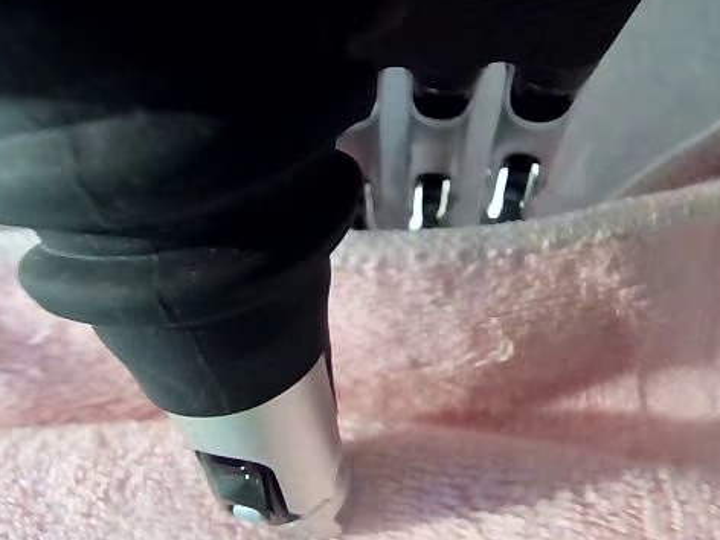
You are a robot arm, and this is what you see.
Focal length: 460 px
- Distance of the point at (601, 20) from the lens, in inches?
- 2.9 inches
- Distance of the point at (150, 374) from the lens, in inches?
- 2.6 inches
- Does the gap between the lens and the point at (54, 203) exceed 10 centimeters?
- no
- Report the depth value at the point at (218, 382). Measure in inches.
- 2.5 inches
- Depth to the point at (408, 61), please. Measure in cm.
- 8.1 centimeters
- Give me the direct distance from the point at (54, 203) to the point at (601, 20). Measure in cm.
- 8.4 centimeters
